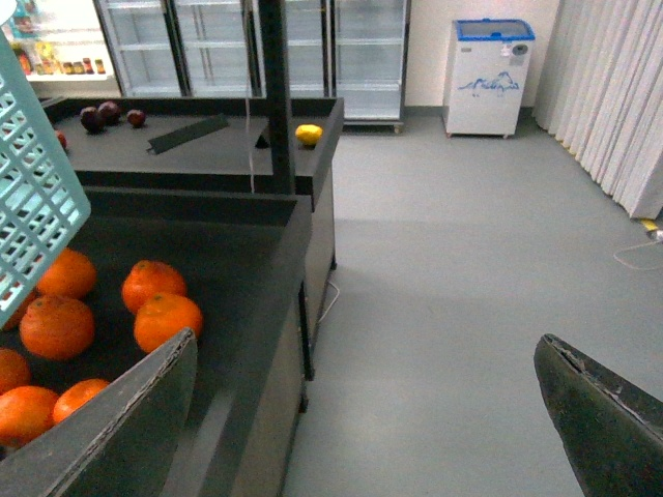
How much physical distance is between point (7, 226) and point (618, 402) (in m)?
0.441

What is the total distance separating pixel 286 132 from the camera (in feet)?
2.745

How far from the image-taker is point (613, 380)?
8.0 centimetres

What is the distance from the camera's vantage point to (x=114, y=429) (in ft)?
0.221

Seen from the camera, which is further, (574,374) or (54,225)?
(54,225)

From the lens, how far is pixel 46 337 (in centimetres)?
52.7

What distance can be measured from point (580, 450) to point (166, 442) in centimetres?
8.5

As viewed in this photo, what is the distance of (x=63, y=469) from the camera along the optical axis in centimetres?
5.9

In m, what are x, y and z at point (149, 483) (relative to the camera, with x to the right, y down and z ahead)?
(-0.035, 0.045, 0.079)

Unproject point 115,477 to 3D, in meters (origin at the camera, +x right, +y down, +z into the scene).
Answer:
(-0.036, 0.038, 0.069)

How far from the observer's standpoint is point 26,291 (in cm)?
36.4

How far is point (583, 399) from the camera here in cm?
8.3

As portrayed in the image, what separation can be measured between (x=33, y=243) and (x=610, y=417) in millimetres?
425

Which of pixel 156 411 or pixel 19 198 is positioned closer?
pixel 156 411

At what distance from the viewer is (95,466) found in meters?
0.063

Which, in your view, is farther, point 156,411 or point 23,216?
point 23,216
